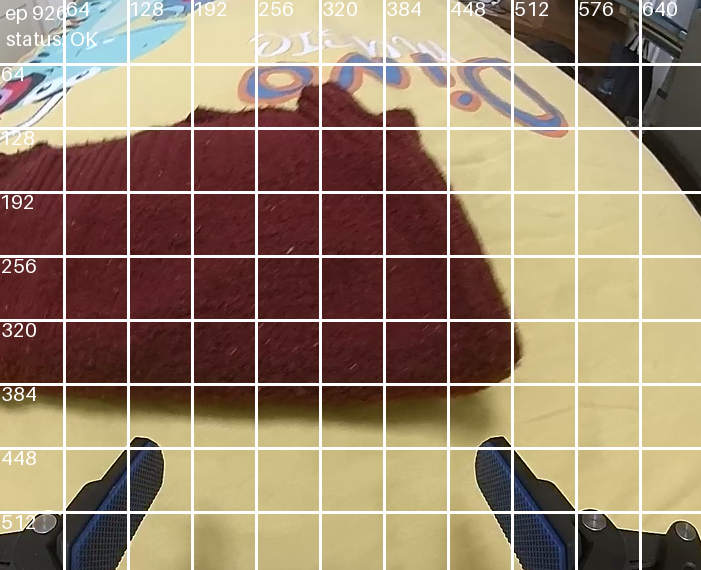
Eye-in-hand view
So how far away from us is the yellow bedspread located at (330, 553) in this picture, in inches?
5.0
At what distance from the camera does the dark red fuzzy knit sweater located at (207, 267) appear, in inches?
6.8
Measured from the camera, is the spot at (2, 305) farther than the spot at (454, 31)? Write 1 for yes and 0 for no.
0
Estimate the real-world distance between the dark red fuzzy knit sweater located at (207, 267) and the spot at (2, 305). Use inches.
5.5
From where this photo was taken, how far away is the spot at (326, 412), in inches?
6.4
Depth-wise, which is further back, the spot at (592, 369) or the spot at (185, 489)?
spot at (592, 369)
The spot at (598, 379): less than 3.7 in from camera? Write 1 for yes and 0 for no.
0
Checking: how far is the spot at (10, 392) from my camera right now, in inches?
5.7
